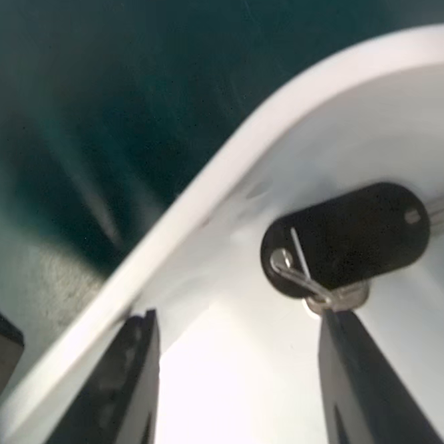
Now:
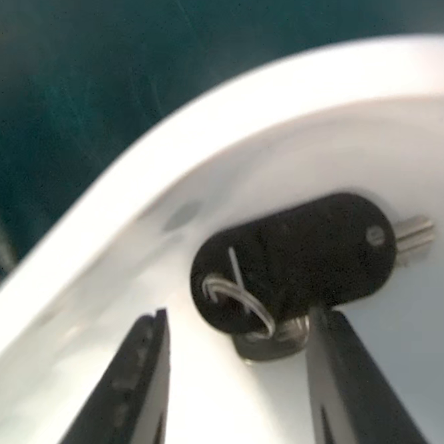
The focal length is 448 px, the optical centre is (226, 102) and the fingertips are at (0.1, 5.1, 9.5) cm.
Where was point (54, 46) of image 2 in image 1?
[150, 54]
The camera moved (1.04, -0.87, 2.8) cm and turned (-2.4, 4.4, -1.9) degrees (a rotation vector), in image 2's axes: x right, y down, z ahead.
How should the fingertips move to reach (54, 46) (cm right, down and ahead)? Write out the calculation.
Same point in image 1: (150, 54)
Lens distortion: small
With the camera's turn undone = (150, 54) rotated by (2.4, -4.4, 1.9) degrees = (116, 31)
Parallax in x = 116 - 54 = 62 px
Pixels from centre = 116 - 226 = -110 px
Depth = (focal length · move right - pixels from centre · move ahead) / parallax = (448 · 1.04 - (-110) · 2.8) / 62 = (465.92 - (-308)) / 62 = 773.92 / 62 = 12.5 cm
Right of the camera = (x - centre x) · depth / focal length = (54 - 226) · 12.5 / 448 = -4.8 cm
Down from the camera = (y - centre y) · depth / focal length = (46 - 102) · 12.5 / 448 = -1.6 cm
Offset = (right, down, depth) - fingertips = (-4.8, -1.6, 12.5) - (0.1, 5.1, 9.5) = (-4.9, -6.7, 3.0) cm
Between the fingers? no
